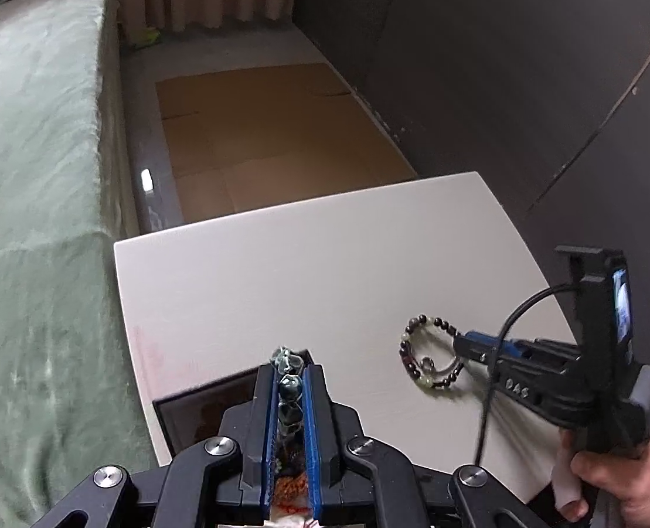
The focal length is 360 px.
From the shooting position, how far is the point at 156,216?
82.7 cm

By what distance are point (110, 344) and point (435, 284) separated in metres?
0.302

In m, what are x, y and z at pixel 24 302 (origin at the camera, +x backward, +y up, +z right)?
(-0.240, -0.032, -0.268)

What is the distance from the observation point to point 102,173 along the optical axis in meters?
0.357

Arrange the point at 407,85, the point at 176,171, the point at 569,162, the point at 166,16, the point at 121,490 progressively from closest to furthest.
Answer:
the point at 121,490
the point at 569,162
the point at 176,171
the point at 407,85
the point at 166,16

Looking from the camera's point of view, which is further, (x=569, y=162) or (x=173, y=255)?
(x=569, y=162)

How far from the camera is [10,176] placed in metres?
0.301

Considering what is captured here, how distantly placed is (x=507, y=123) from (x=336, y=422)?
854 millimetres

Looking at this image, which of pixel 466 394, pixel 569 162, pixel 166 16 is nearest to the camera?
pixel 466 394

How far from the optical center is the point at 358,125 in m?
1.150

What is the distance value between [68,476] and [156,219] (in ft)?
2.396

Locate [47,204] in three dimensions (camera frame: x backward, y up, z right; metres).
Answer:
(-0.295, 0.068, -0.289)

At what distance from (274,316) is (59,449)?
212 millimetres

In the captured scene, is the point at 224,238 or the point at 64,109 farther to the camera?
the point at 64,109

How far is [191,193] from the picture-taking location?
0.880m

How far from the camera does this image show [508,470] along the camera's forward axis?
10.40 inches

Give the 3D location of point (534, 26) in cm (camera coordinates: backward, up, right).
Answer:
(-55.4, 51.0, 46.3)

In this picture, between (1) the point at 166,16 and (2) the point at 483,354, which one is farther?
(1) the point at 166,16

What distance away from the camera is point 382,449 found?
0.260ft

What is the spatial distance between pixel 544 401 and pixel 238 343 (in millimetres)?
228

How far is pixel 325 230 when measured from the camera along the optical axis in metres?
0.350

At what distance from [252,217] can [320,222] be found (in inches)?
2.63

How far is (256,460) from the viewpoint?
0.072 metres
